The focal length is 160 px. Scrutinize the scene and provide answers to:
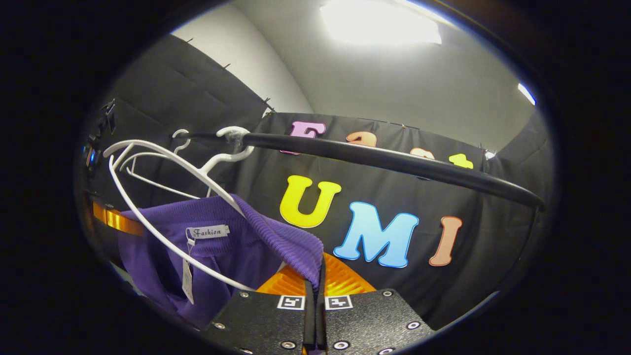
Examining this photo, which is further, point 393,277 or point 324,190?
point 324,190

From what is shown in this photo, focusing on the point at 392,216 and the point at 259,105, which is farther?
the point at 259,105

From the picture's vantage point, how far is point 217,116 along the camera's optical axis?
0.936 meters

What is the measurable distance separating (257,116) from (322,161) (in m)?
0.865

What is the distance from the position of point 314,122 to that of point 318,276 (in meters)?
1.145

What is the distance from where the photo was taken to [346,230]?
667 millimetres

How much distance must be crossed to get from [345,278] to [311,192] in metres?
0.742

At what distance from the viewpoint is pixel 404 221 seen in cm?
60.3

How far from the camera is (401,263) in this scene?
0.519 m

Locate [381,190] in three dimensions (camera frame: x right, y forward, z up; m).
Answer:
(0.312, 0.711, -0.050)

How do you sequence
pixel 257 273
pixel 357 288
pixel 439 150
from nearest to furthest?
pixel 357 288, pixel 257 273, pixel 439 150

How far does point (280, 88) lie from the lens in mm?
1670

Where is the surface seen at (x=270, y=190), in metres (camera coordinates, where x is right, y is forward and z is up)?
(-0.270, 0.910, -0.059)

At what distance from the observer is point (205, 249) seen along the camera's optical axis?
0.150 metres

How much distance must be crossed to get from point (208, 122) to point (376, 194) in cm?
122.4

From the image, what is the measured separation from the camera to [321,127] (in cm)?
104.2

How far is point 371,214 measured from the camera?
0.662 metres

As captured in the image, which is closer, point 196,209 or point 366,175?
point 196,209

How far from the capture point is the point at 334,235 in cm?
66.8

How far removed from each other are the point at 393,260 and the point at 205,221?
0.680 meters

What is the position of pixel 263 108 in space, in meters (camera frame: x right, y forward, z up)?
(-0.514, 1.338, 0.811)

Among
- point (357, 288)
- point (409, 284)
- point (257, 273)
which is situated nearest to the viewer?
point (357, 288)

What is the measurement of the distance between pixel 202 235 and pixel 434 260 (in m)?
0.815
